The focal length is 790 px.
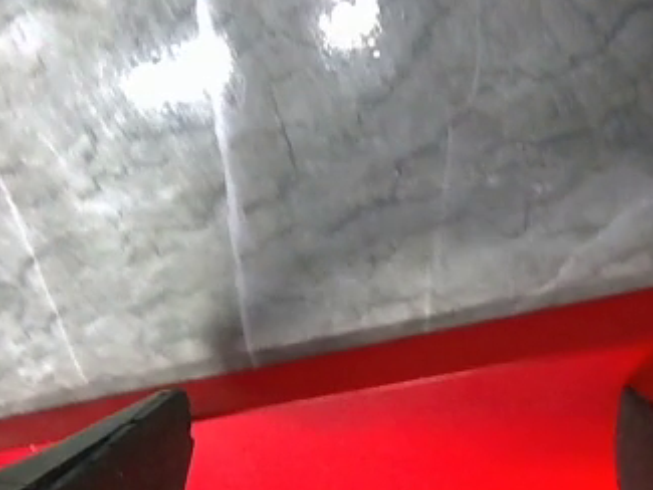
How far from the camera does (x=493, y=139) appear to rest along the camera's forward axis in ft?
0.372

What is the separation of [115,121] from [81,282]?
0.039 metres

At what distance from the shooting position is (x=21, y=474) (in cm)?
10.6

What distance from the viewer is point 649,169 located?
11.0 cm

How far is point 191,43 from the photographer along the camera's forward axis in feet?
0.379

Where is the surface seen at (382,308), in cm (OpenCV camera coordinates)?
(1.0, 1.1, 14.0)

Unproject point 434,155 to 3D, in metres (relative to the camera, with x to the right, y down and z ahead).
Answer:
(0.016, -0.013, 0.117)

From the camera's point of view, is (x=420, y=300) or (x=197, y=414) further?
(x=197, y=414)

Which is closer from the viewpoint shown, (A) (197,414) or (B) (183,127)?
(B) (183,127)

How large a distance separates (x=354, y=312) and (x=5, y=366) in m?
0.083

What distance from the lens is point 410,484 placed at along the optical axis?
0.172 m

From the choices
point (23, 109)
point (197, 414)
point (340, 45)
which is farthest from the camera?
point (197, 414)

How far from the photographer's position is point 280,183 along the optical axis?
0.127 metres

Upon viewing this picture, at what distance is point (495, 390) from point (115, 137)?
0.079 metres

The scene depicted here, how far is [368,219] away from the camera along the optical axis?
12.8cm

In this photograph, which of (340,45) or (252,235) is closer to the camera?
(340,45)

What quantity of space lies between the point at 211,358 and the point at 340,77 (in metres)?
0.070

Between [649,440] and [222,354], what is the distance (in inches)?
3.25

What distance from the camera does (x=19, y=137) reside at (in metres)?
0.134

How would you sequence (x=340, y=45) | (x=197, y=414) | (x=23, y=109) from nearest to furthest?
(x=340, y=45) < (x=23, y=109) < (x=197, y=414)

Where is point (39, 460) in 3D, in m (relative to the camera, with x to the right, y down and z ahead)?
(-0.039, 0.030, 0.111)

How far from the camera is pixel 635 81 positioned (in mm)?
102
